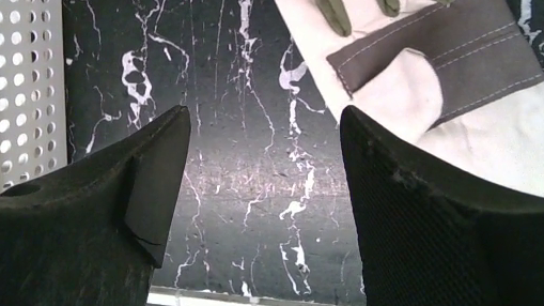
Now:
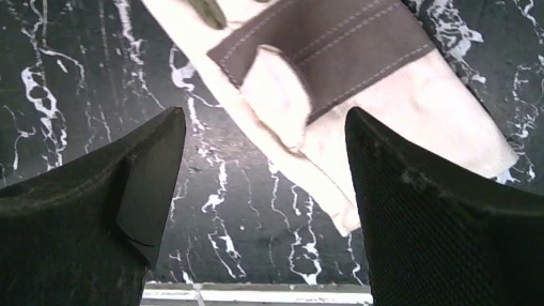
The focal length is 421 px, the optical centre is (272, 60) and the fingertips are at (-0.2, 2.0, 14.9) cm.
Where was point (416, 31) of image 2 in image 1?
[531, 61]
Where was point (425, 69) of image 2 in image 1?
[534, 97]
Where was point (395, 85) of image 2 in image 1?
[503, 109]
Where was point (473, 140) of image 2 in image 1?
out of view
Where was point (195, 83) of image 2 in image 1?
[301, 87]
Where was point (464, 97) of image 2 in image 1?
out of view
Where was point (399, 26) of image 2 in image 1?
[515, 54]
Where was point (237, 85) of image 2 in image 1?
[350, 91]
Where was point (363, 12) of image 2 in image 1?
[483, 38]
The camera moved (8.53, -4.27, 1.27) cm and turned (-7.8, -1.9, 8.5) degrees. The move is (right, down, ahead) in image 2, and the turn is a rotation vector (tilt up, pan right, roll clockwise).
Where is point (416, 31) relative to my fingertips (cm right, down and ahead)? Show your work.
Same point in image 1: (531, 61)
Lens distortion: small
With the camera's turn undone = (531, 61) rotated by (7.8, 1.9, -8.5) degrees = (548, -38)
Disparity in x = 548 - 416 = 132 px
Pixels from centre = 548 - 272 = 276 px
Depth = (focal length * move right - pixels from centre * move ahead) / disparity = (421 * 8.53 - 276 * 1.27) / 132 = (3591.13 - 350.52) / 132 = 3240.61 / 132 = 24.6 cm
Right of the camera = (x - centre x) * depth / focal length = (416 - 272) * 24.6 / 421 = 8.4 cm
Down from the camera = (y - centre y) * depth / focal length = (31 - 60) * 24.6 / 421 = -1.7 cm
Offset = (right, down, depth) - fingertips = (8.4, -1.7, 24.6) - (-0.2, 2.0, 14.9) = (8.6, -3.7, 9.7) cm
Would closing now pinch that exact spot? no
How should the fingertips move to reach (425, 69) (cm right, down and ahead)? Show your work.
Same point in image 1: (534, 97)
Lens distortion: small
With the camera's turn undone = (534, 97) rotated by (7.8, 1.9, -8.5) degrees = (553, -1)
Disparity in x = 553 - 425 = 128 px
Pixels from centre = 553 - 272 = 281 px
Depth = (focal length * move right - pixels from centre * move ahead) / disparity = (421 * 8.53 - 281 * 1.27) / 128 = (3591.13 - 356.87) / 128 = 3234.26 / 128 = 25.3 cm
Right of the camera = (x - centre x) * depth / focal length = (425 - 272) * 25.3 / 421 = 9.2 cm
Down from the camera = (y - centre y) * depth / focal length = (69 - 60) * 25.3 / 421 = 0.5 cm
Offset = (right, down, depth) - fingertips = (9.2, 0.5, 25.3) - (-0.2, 2.0, 14.9) = (9.4, -1.5, 10.4) cm
Would closing now pinch that exact spot? no
